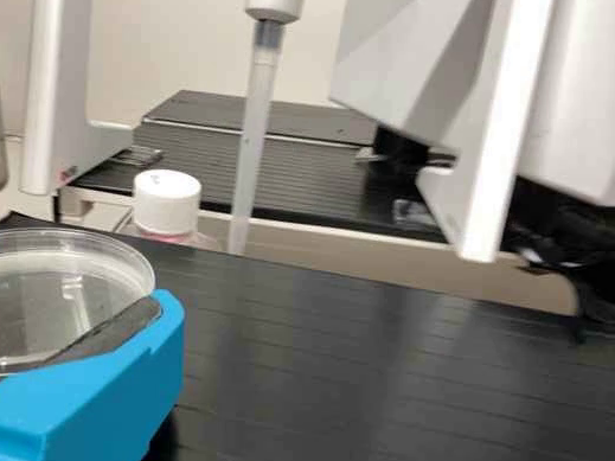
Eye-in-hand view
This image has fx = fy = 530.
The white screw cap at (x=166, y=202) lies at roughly 12 inches from the camera.
